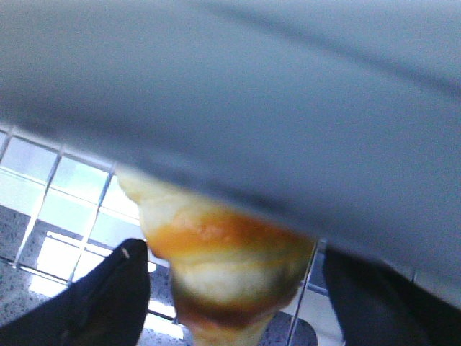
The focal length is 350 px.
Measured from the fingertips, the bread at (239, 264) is 0.9in away.
